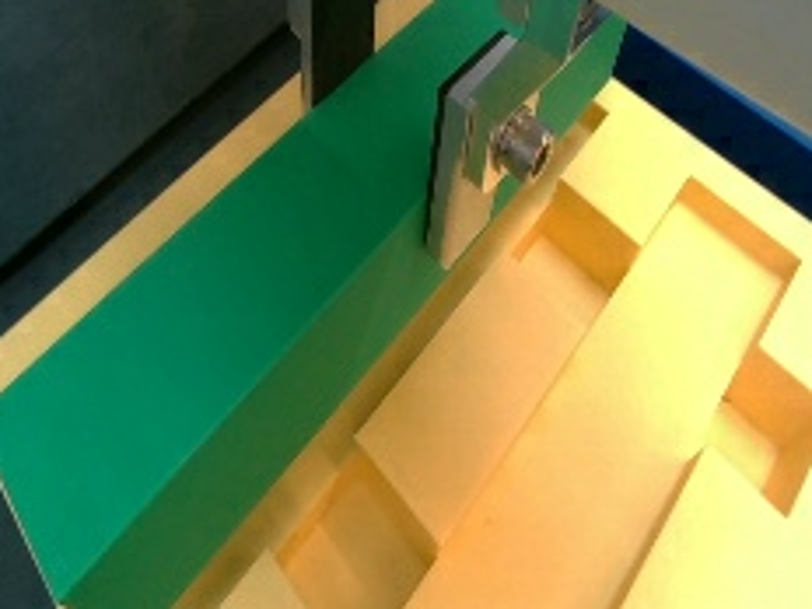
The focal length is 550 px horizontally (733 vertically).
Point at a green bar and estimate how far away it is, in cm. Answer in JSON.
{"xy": [145, 435], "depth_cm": 10.4}
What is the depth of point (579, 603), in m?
0.148
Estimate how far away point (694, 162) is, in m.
0.197
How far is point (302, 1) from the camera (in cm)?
12.8
